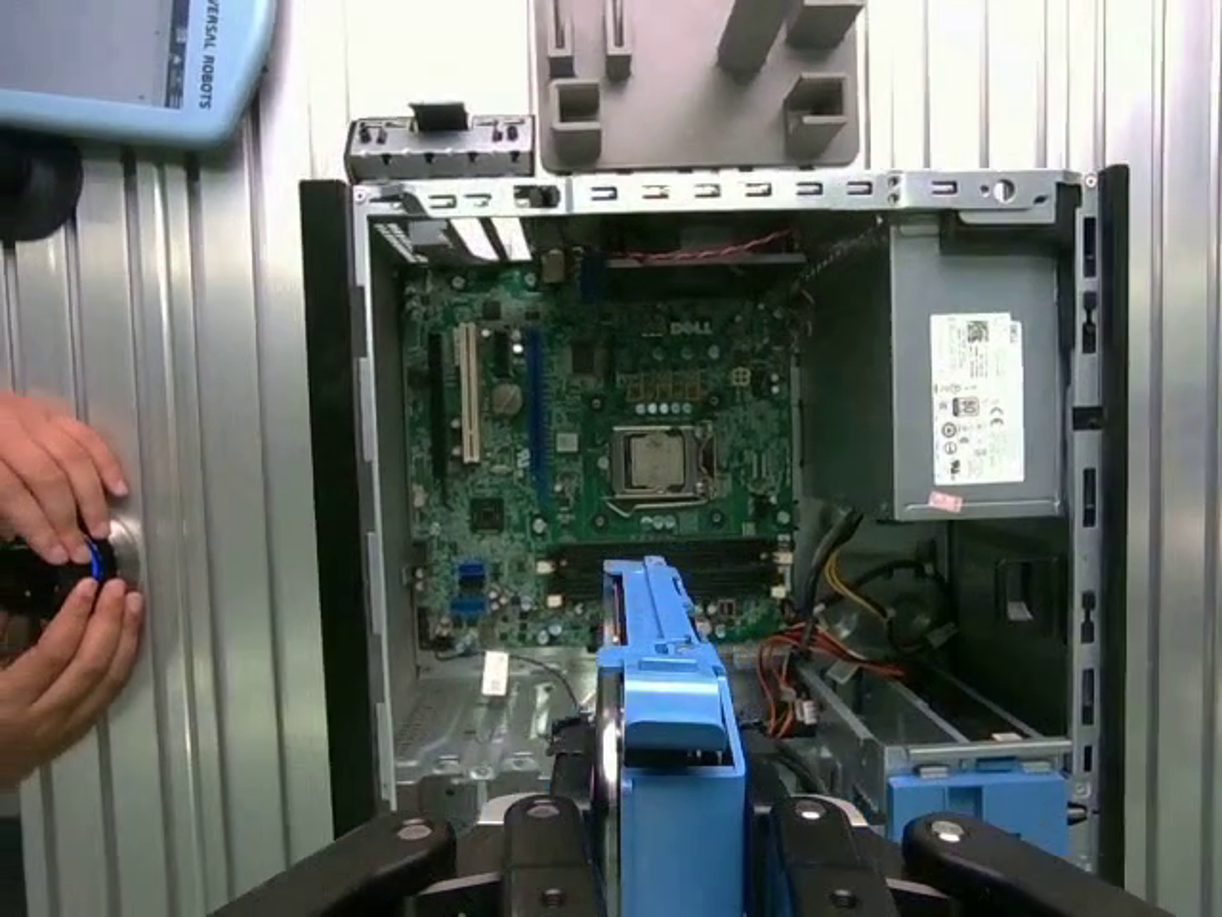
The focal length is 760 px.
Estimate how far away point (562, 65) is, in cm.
46.2
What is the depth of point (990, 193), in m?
0.325
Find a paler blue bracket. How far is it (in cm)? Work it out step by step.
Pixel: (680, 835)
Opposite edges: (619, 741), (738, 734)
Apparent size = √((738 - 619)² + (741 - 734)²) = 119 px
True size ≈ 2.1 cm
Depth = focal length × true size / apparent size = 760 × 2.1 / 119 = 13.4 cm
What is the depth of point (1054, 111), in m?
0.497
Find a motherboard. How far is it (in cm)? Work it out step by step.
Pixel: (587, 430)
Opposite edges: (408, 459), (792, 449)
Apparent size = √((792 - 408)² + (459 - 449)²) = 384 px
True size ≈ 24.4 cm
Depth = focal length × true size / apparent size = 760 × 24.4 / 384 = 48.3 cm
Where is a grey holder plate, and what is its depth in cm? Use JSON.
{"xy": [673, 85], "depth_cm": 48.2}
